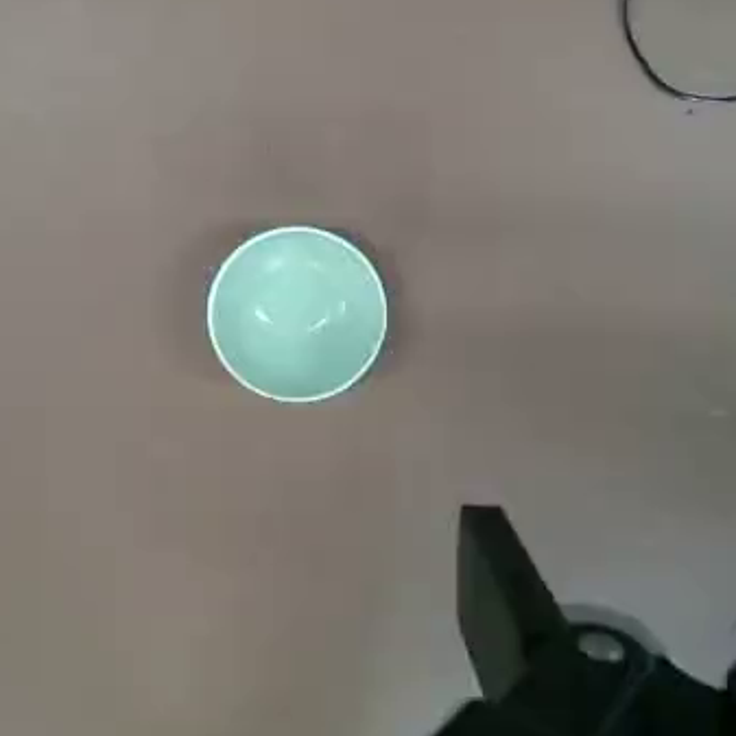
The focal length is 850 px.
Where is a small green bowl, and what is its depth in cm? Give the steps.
Position in the image: (298, 313)
Endpoints: (206, 314), (387, 314)
Apparent size = 387 - 206 = 181 px
Real size: about 12.8 cm
Distance from the camera = focal length * real size / apparent size = 850 * 12.8 / 181 = 60.1 cm
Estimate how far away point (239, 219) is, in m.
0.619
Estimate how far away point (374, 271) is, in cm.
59.6
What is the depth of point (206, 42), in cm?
60.3
